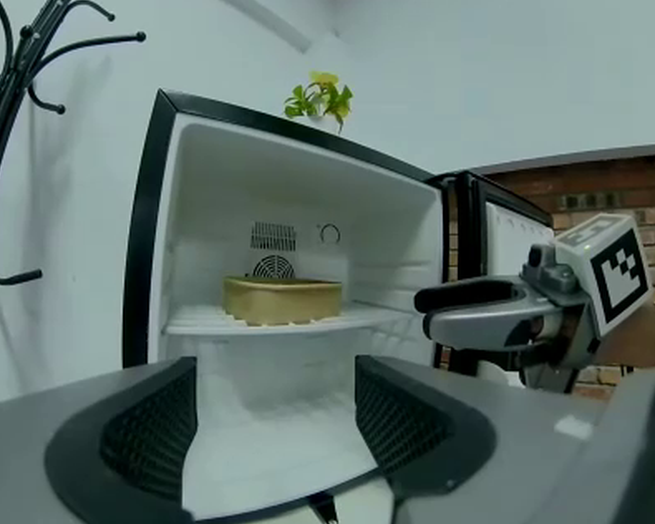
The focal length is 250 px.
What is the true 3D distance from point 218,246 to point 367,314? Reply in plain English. The segment joining point 218,246 and point 367,314 has a length of 10.4 inches.
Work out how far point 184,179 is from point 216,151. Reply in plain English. The real-world distance between point 184,179 and point 216,151 is approximately 3.7 inches.
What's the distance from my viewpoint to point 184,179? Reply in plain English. The depth at point 184,179 is 11.3 inches.
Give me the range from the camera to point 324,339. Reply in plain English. From the lens, point 324,339 is about 19.8 inches away.
